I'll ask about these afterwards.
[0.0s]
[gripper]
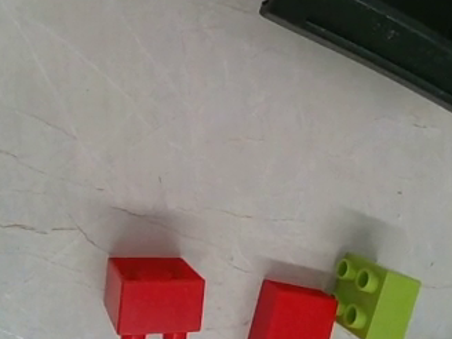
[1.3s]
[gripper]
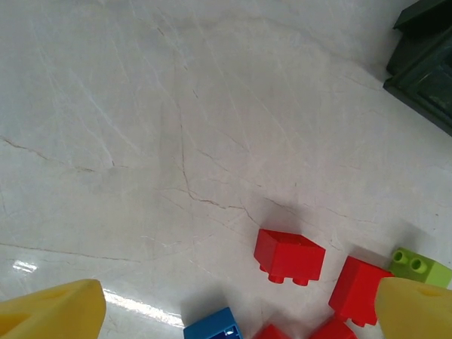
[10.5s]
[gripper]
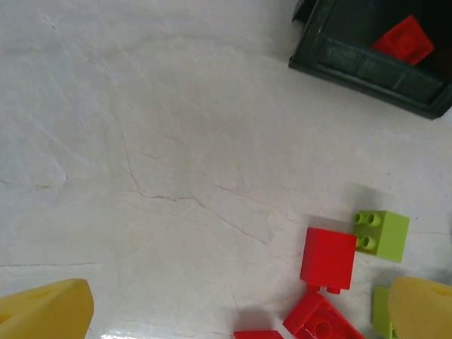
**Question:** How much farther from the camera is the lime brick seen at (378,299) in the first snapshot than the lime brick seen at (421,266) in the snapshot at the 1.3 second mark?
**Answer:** 33 mm

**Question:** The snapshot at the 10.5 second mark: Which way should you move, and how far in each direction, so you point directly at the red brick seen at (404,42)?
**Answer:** right: 126 mm, then up: 70 mm

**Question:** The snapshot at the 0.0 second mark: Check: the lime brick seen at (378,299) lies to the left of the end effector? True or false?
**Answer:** false

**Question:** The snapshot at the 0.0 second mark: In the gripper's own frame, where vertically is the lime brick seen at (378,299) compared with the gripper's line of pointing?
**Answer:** down: 106 mm

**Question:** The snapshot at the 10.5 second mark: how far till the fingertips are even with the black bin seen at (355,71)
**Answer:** 144 mm

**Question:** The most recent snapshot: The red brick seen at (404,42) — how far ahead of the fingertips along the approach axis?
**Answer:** 177 mm

